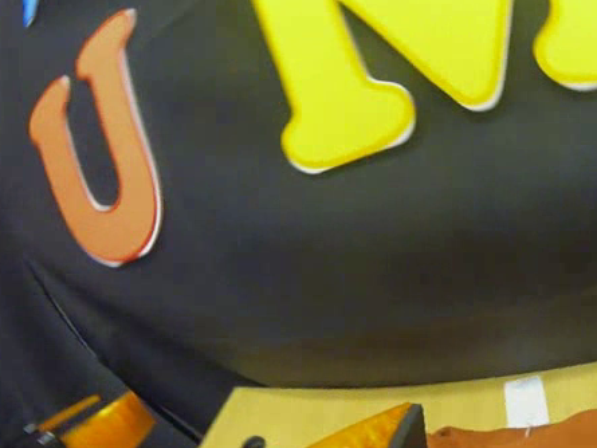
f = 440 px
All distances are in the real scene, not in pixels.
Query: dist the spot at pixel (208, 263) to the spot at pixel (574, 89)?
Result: 44.6 cm
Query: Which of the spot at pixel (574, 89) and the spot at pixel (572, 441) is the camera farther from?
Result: the spot at pixel (572, 441)
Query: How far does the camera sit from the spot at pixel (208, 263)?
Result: 53.1 cm
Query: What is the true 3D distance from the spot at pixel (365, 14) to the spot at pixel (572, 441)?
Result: 50.0 cm
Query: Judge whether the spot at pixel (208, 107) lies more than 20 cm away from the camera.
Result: yep
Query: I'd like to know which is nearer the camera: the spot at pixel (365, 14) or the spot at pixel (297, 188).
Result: the spot at pixel (365, 14)
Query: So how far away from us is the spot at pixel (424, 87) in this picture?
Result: 29.7 cm
